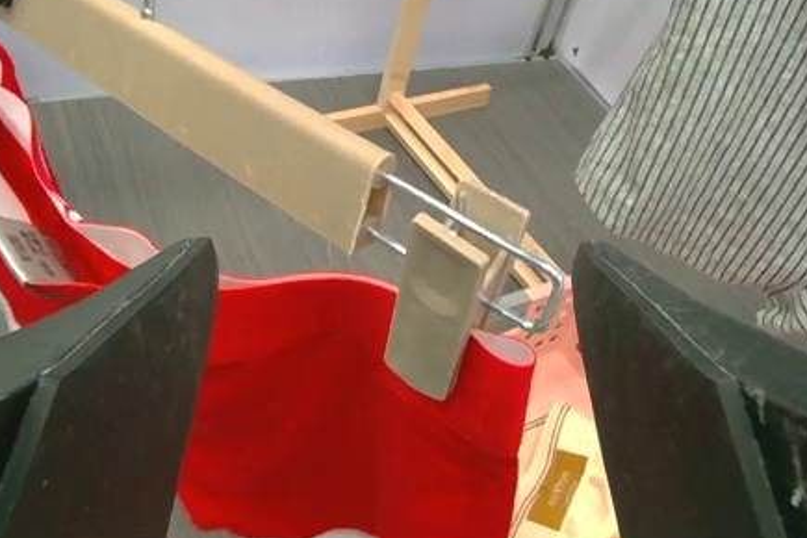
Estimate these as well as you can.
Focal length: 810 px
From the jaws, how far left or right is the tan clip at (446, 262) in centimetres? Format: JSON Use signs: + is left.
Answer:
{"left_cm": -1.2}
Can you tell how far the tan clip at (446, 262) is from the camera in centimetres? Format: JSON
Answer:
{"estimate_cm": 18.1}
